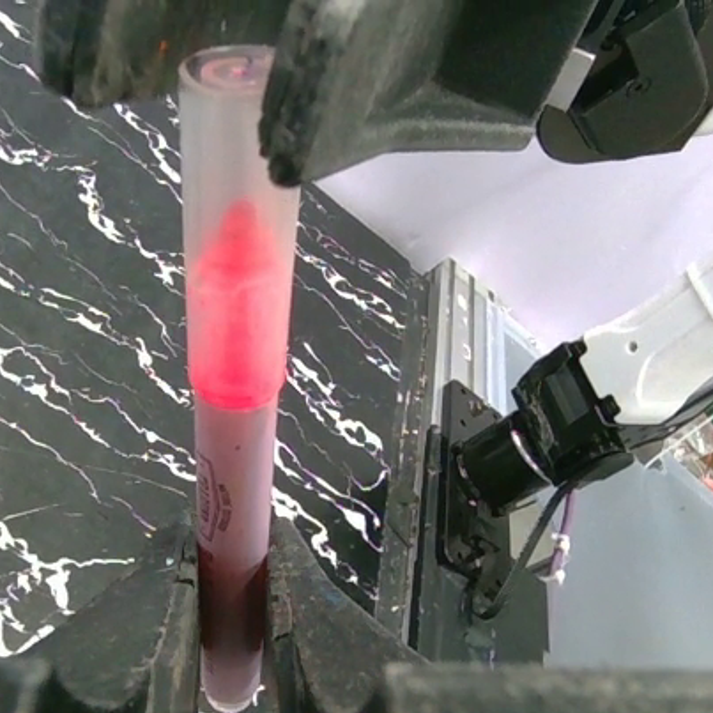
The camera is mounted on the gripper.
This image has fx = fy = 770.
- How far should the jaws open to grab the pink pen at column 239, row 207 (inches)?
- The width across the pink pen at column 239, row 207 works out to 0.5 inches.
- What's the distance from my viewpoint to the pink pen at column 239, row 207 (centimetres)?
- Along the camera's viewing axis, the pink pen at column 239, row 207 is 8.3 centimetres out.
